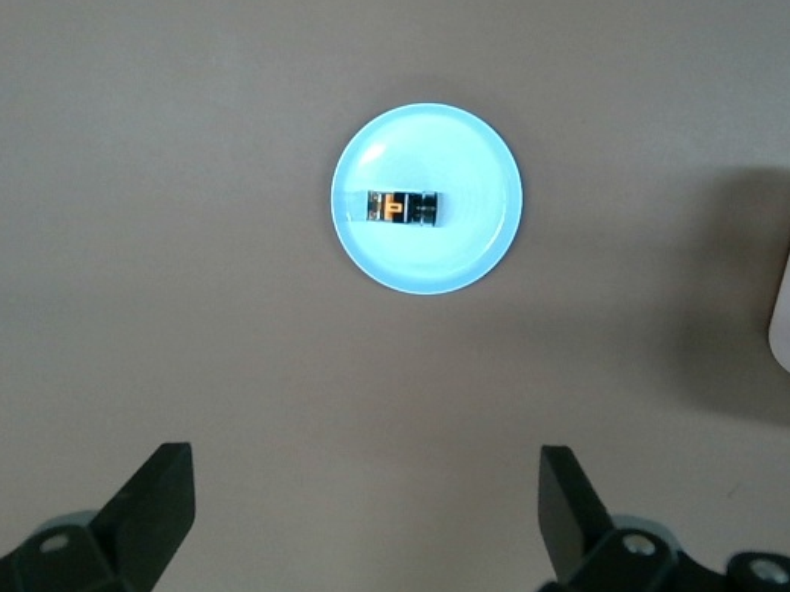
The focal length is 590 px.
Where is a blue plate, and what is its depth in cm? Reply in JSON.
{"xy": [420, 149], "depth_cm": 58.2}
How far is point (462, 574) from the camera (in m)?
0.64
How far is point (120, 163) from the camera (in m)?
0.60
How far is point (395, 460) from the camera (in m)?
0.63
